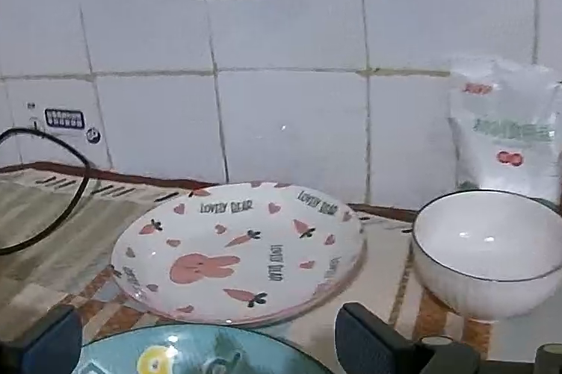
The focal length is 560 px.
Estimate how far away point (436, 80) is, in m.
0.452
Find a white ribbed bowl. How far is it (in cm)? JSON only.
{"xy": [495, 253], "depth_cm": 38.2}
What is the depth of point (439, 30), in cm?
43.2
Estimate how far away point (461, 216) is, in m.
0.396
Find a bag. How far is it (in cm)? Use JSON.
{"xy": [511, 115], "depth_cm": 41.5}
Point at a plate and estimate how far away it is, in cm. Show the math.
Position in the image: (253, 253)
Endpoints: (111, 259), (362, 249)
Size in the image = √((362 − 111)² + (259 − 249)²) = 251 px
True size ≈ 19.8 cm
Depth = focal length × true size ÷ size in the image = 560 × 19.8 ÷ 251 = 44.2 cm
